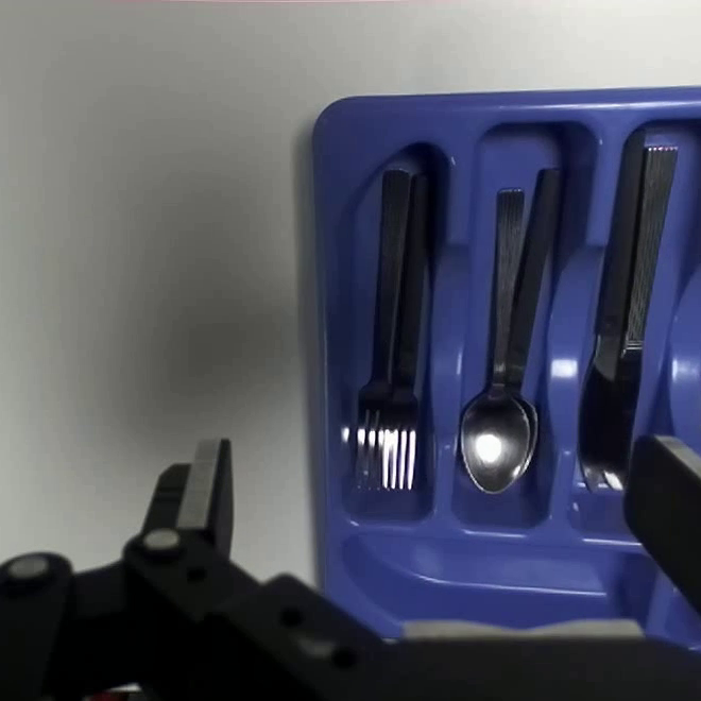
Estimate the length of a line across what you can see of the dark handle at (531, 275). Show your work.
Physical span ≈ 12.7 cm
Endpoints: (509, 386), (554, 169)
Span in the image = √((554 - 509)² + (386 - 169)²) = 222 px
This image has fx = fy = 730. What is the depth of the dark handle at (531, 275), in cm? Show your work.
Depth = focal length · physical span / span in the image = 730 · 12.7 / 222 = 41.8 cm
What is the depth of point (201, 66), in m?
0.401
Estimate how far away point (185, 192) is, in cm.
43.2
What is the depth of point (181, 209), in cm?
43.7
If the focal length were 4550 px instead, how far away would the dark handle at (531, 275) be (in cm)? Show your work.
Depth = focal length · physical span / span in the image = 4550 · 12.7 / 222 = 260.3 cm
